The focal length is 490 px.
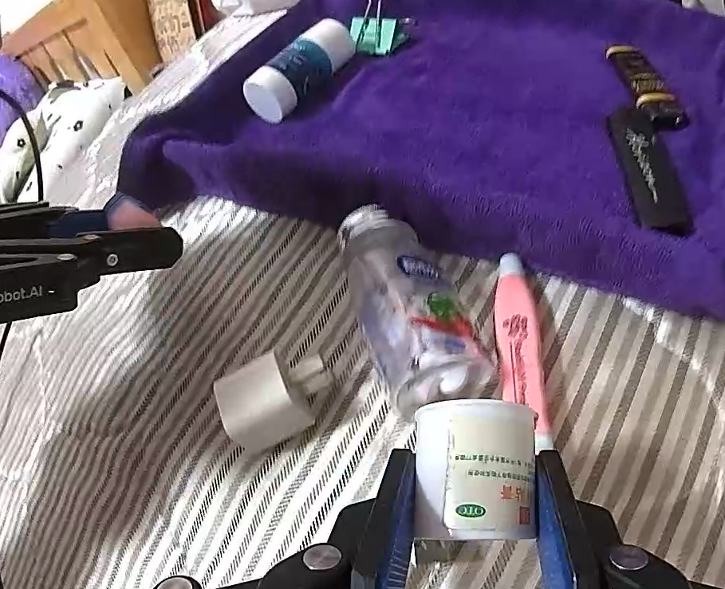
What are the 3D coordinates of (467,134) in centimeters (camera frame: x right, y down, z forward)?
(5.2, -8.5, 24.5)

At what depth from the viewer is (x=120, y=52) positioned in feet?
2.622

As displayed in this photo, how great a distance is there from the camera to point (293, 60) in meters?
0.289

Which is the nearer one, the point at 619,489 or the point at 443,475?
the point at 443,475

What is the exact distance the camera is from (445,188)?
18.2 cm

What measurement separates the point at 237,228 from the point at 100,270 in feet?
0.313

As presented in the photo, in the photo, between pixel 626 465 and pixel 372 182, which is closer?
pixel 626 465

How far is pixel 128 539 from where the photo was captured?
0.613 feet

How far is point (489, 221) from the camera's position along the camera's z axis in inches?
7.01

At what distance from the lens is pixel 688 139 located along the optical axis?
19.9 centimetres

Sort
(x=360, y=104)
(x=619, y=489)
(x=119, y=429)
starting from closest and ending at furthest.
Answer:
1. (x=619, y=489)
2. (x=119, y=429)
3. (x=360, y=104)

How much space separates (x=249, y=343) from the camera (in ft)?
0.725

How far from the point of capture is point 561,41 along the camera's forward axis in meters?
0.274

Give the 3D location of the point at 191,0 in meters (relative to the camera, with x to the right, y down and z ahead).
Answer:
(-0.327, -0.507, 0.711)

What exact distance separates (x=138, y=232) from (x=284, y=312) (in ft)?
0.257

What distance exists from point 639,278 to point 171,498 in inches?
8.20

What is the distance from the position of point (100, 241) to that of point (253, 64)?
0.209 m

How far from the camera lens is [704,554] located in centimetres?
11.3

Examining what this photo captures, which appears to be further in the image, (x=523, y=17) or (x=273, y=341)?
(x=523, y=17)

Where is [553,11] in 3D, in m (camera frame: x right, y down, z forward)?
(0.115, -0.195, 0.273)

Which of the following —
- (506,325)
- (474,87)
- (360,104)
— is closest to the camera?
(506,325)

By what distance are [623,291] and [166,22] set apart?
0.929 m

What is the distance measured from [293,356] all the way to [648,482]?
5.87 inches
